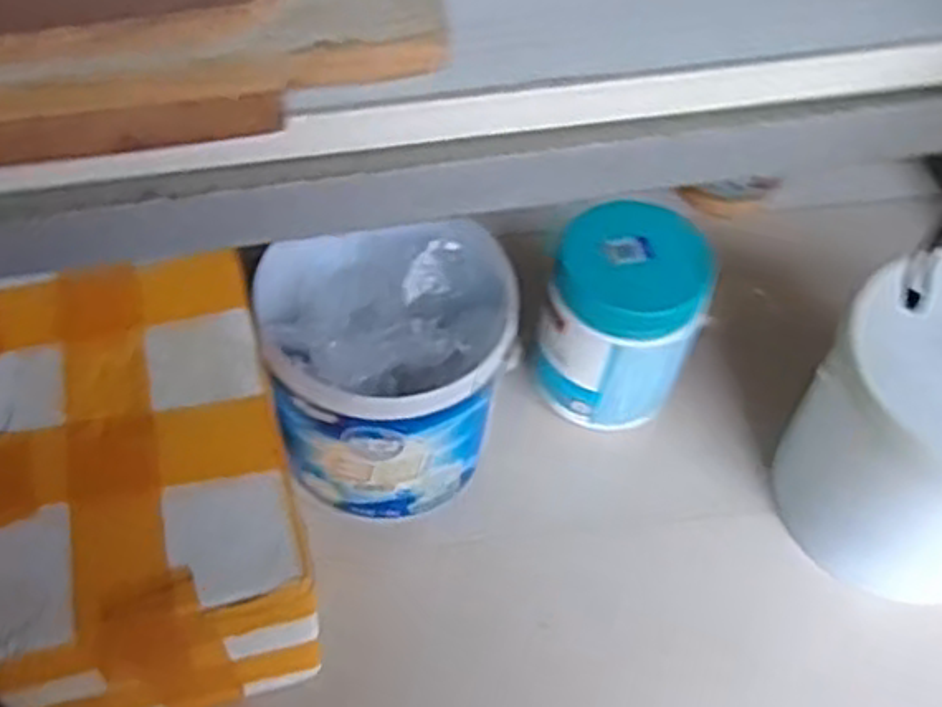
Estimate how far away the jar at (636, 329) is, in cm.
69.9
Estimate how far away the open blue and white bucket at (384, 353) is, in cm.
68.9
